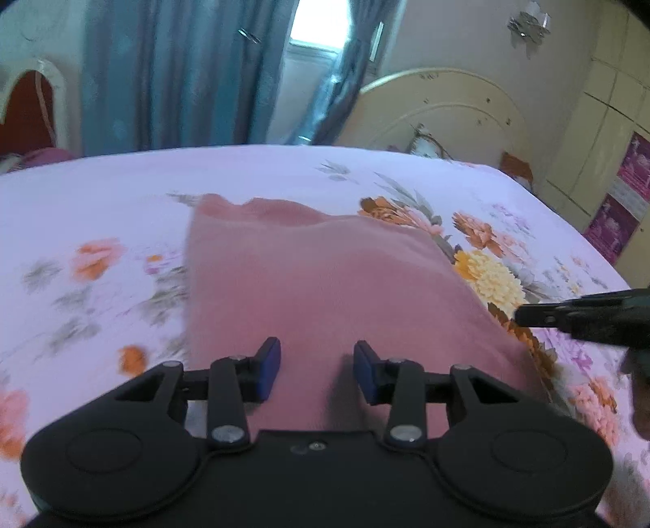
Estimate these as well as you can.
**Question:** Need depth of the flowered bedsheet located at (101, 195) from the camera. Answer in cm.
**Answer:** 30.3 cm

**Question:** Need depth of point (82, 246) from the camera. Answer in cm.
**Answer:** 23.4 cm

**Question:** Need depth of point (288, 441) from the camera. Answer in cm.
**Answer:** 6.0 cm

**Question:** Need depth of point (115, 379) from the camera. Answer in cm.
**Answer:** 15.6 cm

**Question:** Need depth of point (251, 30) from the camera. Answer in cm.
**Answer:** 85.2 cm

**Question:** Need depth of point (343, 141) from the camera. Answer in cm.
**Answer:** 136.1 cm

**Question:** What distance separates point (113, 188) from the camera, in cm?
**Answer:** 31.8 cm

